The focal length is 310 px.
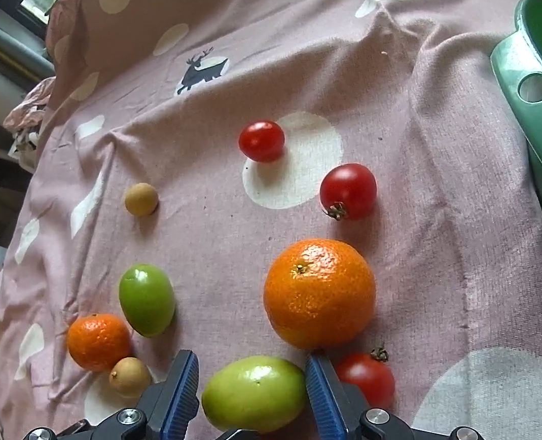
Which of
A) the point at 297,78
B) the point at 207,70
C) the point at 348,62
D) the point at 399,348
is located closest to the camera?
the point at 399,348

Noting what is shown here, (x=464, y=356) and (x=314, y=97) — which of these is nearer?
(x=464, y=356)

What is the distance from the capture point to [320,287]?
108mm

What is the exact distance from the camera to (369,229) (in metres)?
0.15

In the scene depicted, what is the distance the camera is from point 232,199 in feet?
0.67

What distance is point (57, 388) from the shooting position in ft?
0.52

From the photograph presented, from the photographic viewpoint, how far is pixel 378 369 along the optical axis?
0.10 meters

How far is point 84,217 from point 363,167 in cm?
21.8

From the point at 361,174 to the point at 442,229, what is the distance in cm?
4.6

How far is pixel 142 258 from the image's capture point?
219 mm

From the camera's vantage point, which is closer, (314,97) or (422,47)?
(422,47)

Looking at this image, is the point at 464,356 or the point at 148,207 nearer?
the point at 464,356

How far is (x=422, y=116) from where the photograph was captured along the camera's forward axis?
0.14 m

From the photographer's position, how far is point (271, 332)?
0.15 meters

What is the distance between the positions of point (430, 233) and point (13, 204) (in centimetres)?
221.0

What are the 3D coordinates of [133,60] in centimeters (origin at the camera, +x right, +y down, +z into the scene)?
(-22.0, -28.0, 44.3)

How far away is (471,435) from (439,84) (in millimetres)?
157

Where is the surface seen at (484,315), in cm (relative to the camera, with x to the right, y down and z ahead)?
(8.4, 3.2, 9.7)

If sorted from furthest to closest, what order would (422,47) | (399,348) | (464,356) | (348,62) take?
(348,62)
(422,47)
(399,348)
(464,356)

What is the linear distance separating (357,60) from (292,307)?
6.37 inches

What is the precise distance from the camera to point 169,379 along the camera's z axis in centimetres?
8.8

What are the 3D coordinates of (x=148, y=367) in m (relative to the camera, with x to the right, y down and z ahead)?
(-0.077, 0.091, 0.170)

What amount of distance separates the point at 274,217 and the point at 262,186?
0.086 ft
